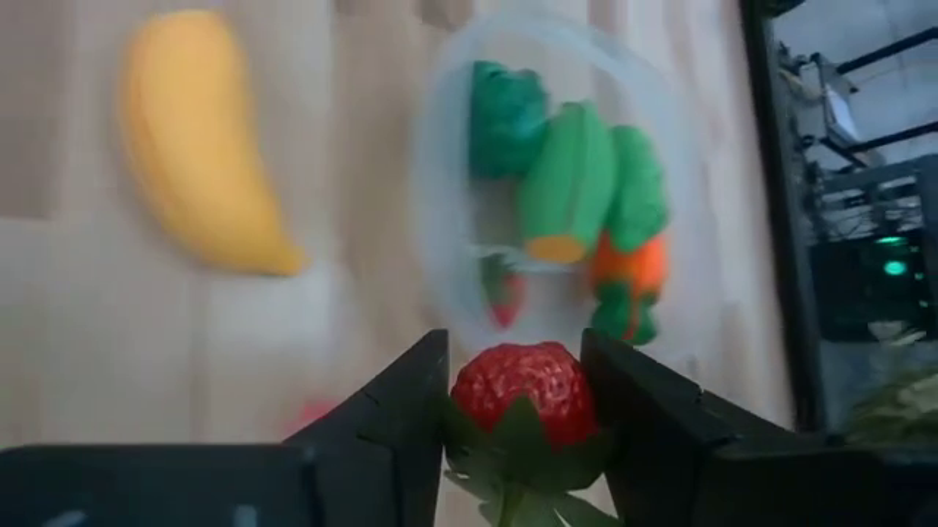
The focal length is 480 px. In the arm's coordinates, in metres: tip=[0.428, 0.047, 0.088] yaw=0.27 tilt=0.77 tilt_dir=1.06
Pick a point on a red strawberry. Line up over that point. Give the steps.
Red strawberry: at (522, 388)
Spot straight below the gripper: (517, 347)
Gap right in the picture ~ -0.013 m
Gap up in the picture ~ -0.008 m
Picture right, in the arm's axes = (cos(yaw), sin(yaw)) = (cos(0.27), sin(0.27)) = (0.964, 0.267)
Picture up, in the arm's axes = (-sin(yaw), cos(yaw)) = (-0.267, 0.964)
Move = gap right * picture right + gap up * picture up = -0.013 * (0.964, 0.267) + (-0.008) * (-0.267, 0.964) = (-0.010, -0.011) m
Goal = tip + move = (0.428, 0.047) + (-0.010, -0.011) = (0.418, 0.036) m
Distance to move = sqrt((-0.010)**2 + (-0.011)**2) = 0.015 m
Lined up before the move (within 0.02 m)? 0.015 < 0.02, so yes
